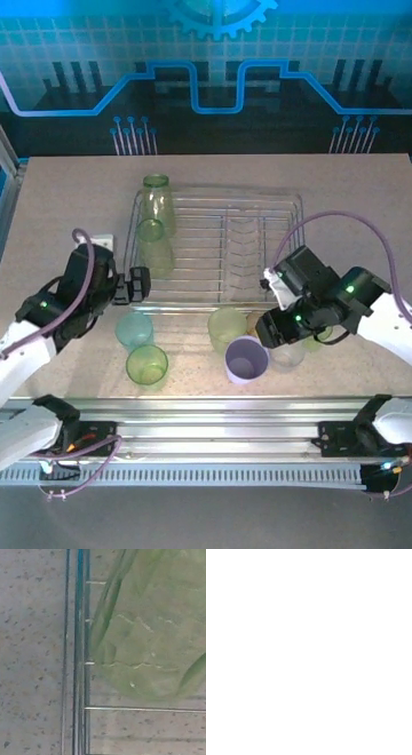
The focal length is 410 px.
Prompt: Please tell me the depth of the pale green tumbler at 199,564 as seen from the camera.
[A] 12 inches
[B] 3 inches
[C] 6 inches
[D] 26 inches
Response: C

Prompt: Check whether the distance from the camera to the point at 43,655 exceeds 15 inches.
[A] Yes
[B] No
Response: B

Prompt: Tell me the depth offset from the point at 19,693 to the point at 113,560.
[A] 4 inches
[B] 2 inches
[C] 1 inch
Response: B

Prompt: Pick the farther one: the point at 199,578 or the point at 66,605.
[A] the point at 199,578
[B] the point at 66,605
Response: B

Prompt: What's the camera's distance to the point at 30,608?
[A] 7 inches
[B] 20 inches
[C] 12 inches
[D] 34 inches
Response: C

